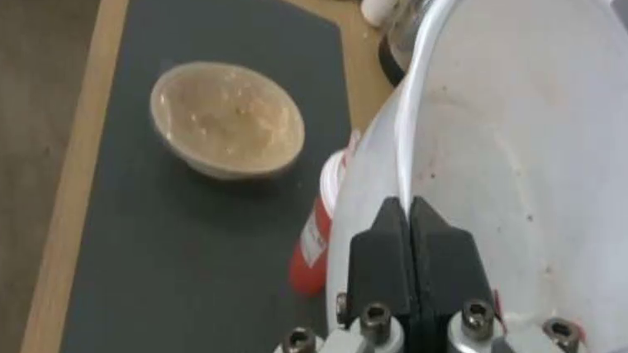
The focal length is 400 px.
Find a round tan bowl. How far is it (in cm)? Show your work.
Position in the image: (224, 118)
Edges: (153, 120), (302, 120)
Span in pixels = 302 - 153 = 149 px
True span ≈ 21.1 cm
Distance from the camera = focal length * true span / span in pixels = 400 * 21.1 / 149 = 56.6 cm
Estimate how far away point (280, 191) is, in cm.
64.5
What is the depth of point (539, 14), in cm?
21.4
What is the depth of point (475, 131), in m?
0.24
